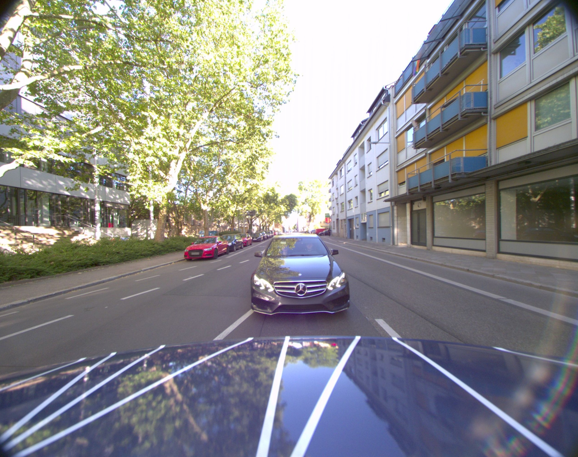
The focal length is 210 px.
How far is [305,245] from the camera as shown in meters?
5.31

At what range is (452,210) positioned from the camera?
12.8m

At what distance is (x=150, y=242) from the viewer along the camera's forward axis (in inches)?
555

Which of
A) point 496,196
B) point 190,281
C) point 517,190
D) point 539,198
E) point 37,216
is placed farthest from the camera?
point 37,216

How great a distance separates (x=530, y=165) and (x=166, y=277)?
45.2 feet

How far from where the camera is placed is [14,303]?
5.32 m

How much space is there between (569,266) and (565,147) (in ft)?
12.1

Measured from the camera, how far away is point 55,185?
750 inches

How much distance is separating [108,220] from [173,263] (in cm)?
2030

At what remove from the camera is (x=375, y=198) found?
21.2 m

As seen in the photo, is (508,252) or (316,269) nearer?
(316,269)

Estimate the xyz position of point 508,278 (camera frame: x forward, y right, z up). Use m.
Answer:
(6.54, 6.91, -1.57)

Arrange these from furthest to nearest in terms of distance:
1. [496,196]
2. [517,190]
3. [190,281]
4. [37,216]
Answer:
[37,216]
[496,196]
[517,190]
[190,281]

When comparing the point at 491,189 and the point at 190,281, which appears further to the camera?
the point at 491,189

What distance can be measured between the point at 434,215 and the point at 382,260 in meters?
4.87

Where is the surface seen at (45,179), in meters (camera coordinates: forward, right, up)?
(18.32, -21.42, 4.34)

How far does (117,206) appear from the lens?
1023 inches

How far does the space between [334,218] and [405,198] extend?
2802 centimetres

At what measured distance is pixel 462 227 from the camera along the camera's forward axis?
42.0 feet

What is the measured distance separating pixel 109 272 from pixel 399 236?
18628 millimetres

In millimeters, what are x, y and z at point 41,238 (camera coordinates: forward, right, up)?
(13411, -15998, -635)

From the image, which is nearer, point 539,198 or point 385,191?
point 539,198

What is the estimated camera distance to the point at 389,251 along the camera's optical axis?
14.7 meters
